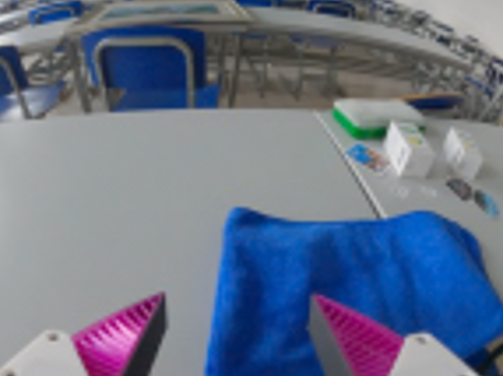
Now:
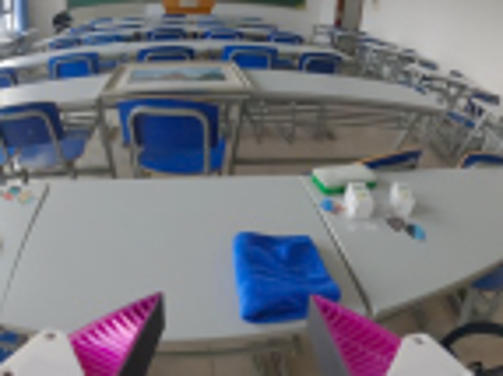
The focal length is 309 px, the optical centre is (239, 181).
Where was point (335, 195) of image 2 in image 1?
[371, 140]
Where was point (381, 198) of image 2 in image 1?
[436, 150]
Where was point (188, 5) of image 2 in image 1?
out of view
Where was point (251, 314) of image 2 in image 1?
out of view
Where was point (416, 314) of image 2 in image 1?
hidden
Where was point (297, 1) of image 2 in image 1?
out of view
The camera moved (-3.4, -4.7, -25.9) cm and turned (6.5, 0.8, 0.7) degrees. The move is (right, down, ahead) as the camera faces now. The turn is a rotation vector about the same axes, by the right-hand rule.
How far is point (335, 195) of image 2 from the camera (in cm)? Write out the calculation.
In image 1: (371, 140)
Lens distortion: too large to triangulate
Depth by eye ≈ 69.7 cm
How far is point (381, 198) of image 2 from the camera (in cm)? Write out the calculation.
In image 1: (436, 150)
Lens distortion: too large to triangulate
Depth by eye ≈ 70.2 cm
